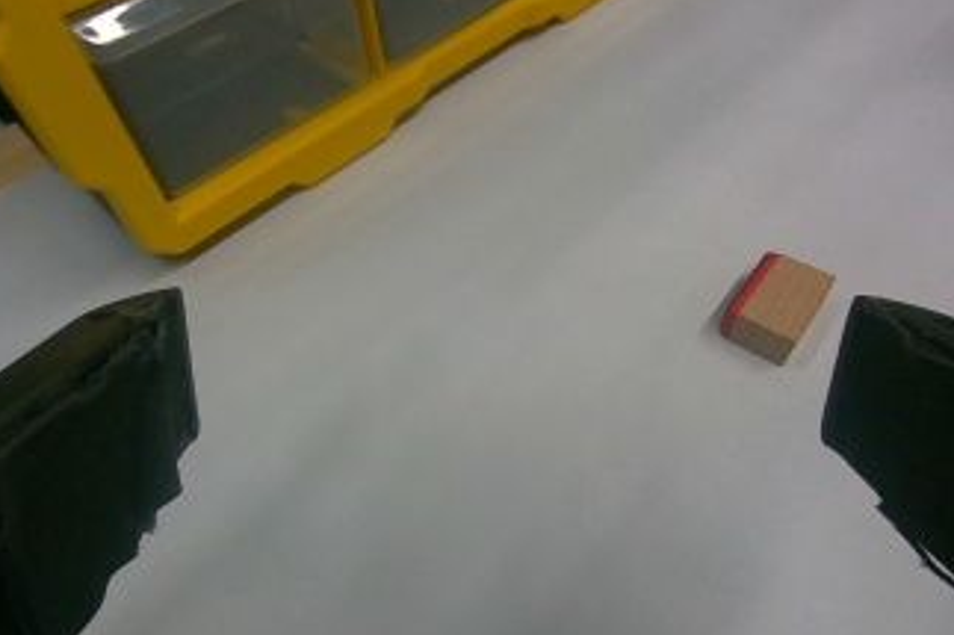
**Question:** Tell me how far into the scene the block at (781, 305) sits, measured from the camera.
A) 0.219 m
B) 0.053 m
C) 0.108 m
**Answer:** A

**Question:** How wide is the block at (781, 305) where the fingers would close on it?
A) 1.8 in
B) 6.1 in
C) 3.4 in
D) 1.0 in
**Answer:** D

